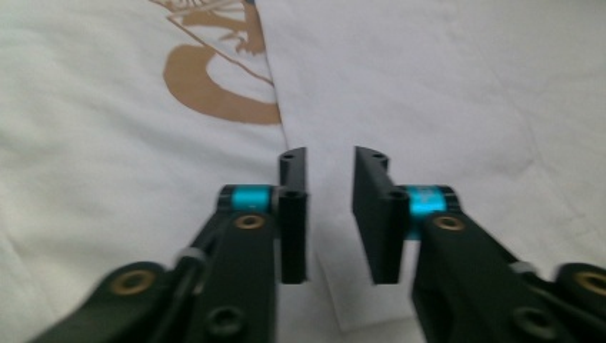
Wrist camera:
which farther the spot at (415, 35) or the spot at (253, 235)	the spot at (415, 35)
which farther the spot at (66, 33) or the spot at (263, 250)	the spot at (66, 33)
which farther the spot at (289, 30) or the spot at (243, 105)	the spot at (289, 30)
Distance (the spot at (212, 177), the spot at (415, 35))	15.8 centimeters
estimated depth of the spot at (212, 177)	12.8 centimeters
